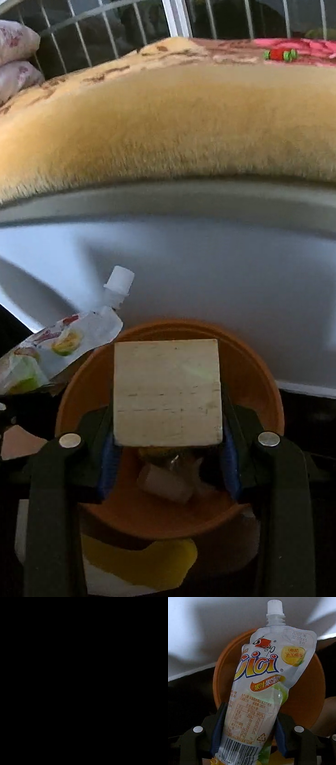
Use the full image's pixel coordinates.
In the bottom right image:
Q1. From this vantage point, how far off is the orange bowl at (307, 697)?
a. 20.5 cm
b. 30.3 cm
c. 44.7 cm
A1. b.

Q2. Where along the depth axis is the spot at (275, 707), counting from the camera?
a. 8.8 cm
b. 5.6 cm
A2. a.

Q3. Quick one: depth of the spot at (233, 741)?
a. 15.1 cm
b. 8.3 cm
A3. b.

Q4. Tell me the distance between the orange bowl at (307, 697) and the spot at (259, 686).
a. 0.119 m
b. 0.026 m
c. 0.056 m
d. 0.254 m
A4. d.

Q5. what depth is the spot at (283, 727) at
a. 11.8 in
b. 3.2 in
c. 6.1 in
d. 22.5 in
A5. b.

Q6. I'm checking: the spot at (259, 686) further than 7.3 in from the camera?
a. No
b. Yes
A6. a.

